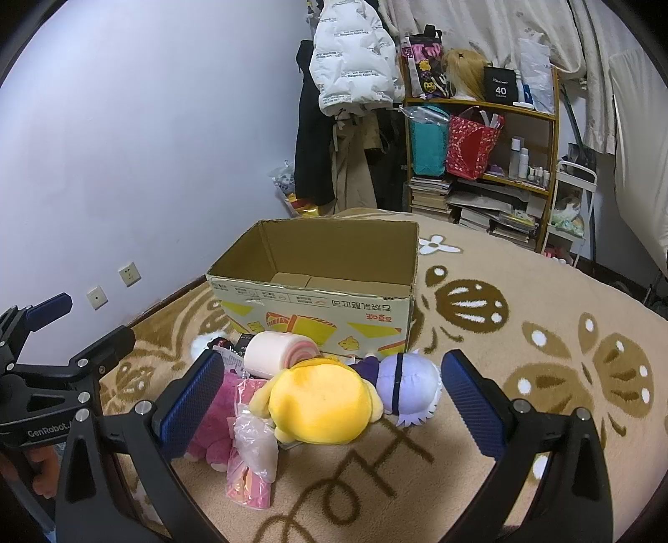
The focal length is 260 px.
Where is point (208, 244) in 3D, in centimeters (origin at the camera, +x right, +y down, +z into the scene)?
(-61.7, -15.9, 116.0)

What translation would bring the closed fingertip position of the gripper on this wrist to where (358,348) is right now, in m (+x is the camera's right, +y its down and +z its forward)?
(0.028, 0.045, 0.157)

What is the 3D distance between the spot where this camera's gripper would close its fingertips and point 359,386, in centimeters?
10.0

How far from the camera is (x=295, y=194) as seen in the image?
3.993 feet

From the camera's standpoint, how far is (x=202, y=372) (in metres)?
0.086

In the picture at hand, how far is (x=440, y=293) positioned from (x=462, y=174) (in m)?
0.792

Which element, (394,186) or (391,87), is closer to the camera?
(391,87)

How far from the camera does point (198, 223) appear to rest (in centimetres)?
108.2

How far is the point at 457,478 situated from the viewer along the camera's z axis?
16.4 centimetres

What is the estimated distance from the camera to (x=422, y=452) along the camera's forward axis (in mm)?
196

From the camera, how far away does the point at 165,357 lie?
13.36 inches

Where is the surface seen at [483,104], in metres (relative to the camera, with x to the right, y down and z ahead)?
(0.602, -0.693, 0.726)

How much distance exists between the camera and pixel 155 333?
14.82 inches

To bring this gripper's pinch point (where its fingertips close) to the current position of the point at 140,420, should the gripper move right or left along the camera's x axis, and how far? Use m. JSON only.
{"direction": "left", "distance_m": 0.061}

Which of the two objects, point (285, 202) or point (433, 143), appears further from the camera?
point (285, 202)

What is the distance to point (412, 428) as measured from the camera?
221 millimetres

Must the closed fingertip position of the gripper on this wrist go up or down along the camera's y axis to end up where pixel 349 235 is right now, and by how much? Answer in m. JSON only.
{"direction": "up", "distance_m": 0.095}

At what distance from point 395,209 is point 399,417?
3.916 ft

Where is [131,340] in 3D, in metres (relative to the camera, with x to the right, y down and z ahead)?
(-0.130, 0.041, 0.124)

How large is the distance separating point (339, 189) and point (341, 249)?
0.929 metres

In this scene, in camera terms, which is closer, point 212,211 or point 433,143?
point 433,143

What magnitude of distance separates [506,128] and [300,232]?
1139mm

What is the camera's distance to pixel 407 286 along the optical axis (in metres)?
0.381

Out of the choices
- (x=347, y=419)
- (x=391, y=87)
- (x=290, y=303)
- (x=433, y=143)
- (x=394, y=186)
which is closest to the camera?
(x=347, y=419)

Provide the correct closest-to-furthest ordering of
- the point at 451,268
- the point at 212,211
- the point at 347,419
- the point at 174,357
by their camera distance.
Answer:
the point at 347,419 < the point at 174,357 < the point at 451,268 < the point at 212,211

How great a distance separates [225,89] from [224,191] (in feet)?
1.698

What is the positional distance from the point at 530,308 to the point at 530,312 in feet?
0.033
